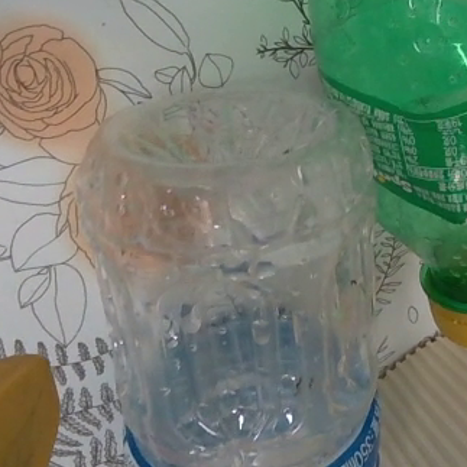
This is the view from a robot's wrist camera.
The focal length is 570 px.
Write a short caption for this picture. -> Clear and green plastic bottles on a floral-patterned surface.
What's the spacing between the jaw tips and the green bottle at pixel x=454, y=45? (in cm) Leave out the unit. -> 6.7
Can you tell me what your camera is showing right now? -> I see a clear plastic bottle with its base facing up, next to part of a green bottle with a label, on a white surface decorated with line-drawn flowers and leaves, with a yellow-orange piece at the lower left edge.
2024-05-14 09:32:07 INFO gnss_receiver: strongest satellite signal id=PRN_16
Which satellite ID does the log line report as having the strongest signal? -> The log line reports PRN_16 as the strongest satellite signal.
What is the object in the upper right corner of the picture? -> It's a green plastic bottle with a label that has white print on it.
